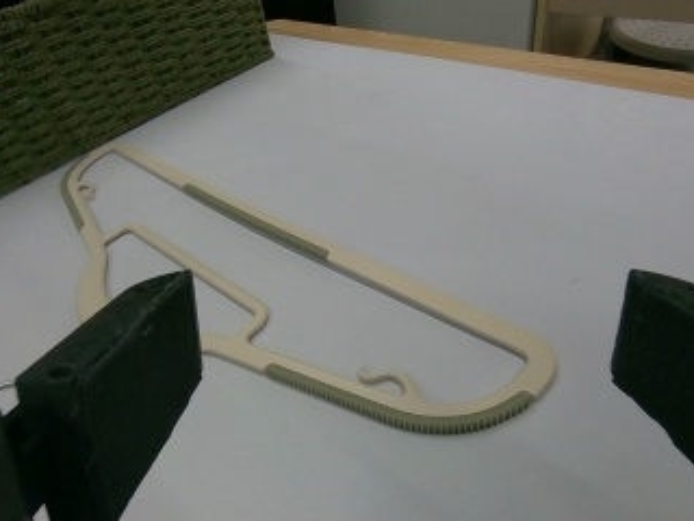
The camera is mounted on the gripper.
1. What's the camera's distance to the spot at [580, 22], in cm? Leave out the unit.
155.3
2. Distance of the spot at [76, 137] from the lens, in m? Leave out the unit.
0.420
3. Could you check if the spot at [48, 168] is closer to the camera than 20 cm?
No
